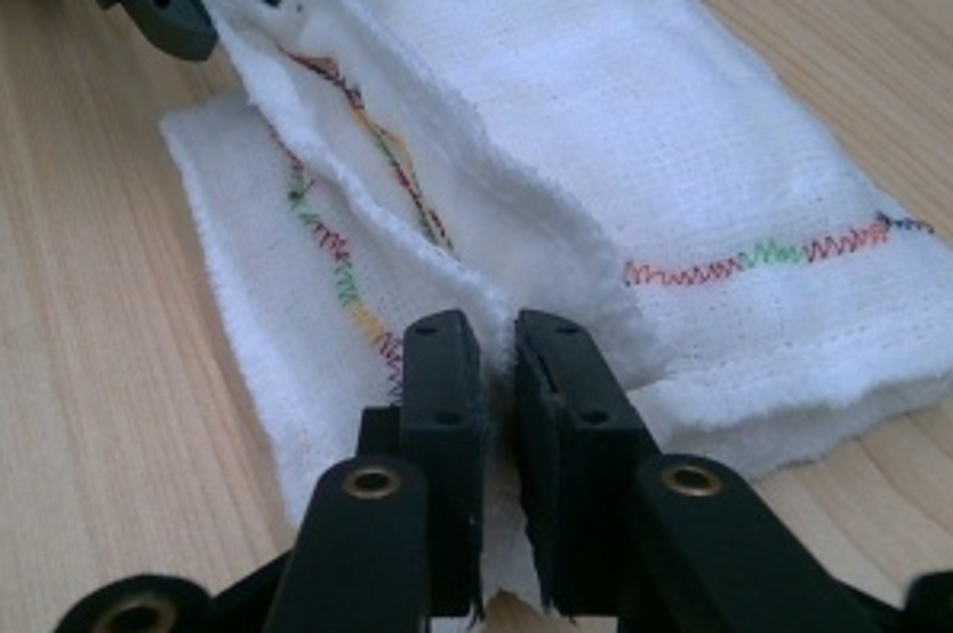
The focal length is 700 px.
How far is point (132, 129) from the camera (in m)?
0.185
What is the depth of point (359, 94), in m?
0.132
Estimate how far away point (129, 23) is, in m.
0.207
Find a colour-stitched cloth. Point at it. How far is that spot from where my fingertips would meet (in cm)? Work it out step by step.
Where the fingertips would meet: pixel (488, 359), depth ≈ 11.2 cm
Colour-stitched cloth: pixel (558, 113), depth ≈ 14.3 cm
Forward = object depth − fingertip depth = 14.3 − 11.2 = 3.1 cm
Right of the fingertips ≈ 1.7 cm
Down from the fingertips ≈ -4.9 cm
Total distance = √(forward² + right² + down²) = √(3.1² + 1.7² + (-4.9)²) = 6.0 cm
